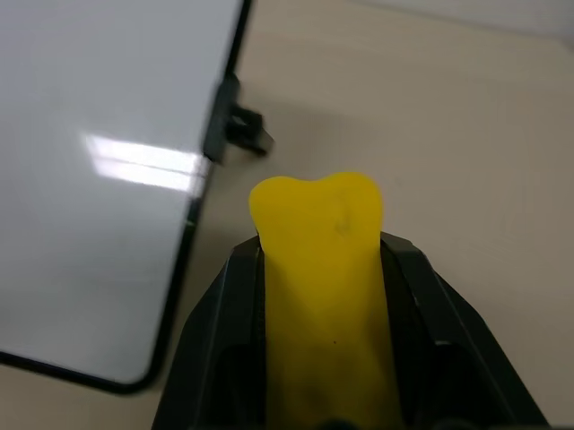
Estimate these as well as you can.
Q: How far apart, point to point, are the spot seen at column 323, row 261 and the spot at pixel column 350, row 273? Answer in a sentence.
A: The Euclidean distance from the spot seen at column 323, row 261 to the spot at pixel column 350, row 273 measures 0.7 centimetres.
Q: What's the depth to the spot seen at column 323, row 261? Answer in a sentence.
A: The range from the camera to the spot seen at column 323, row 261 is 8.5 centimetres.
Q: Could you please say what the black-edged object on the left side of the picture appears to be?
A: A whiteboard-like glossy panel
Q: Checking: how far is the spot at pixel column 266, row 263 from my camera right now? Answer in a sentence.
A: The spot at pixel column 266, row 263 has a depth from the camera of 8.5 centimetres.
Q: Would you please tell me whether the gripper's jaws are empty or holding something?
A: Holding something
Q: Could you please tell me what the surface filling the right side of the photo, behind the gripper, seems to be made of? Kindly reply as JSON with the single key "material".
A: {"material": "possibly painted wall or smooth board; unclear from the blur"}
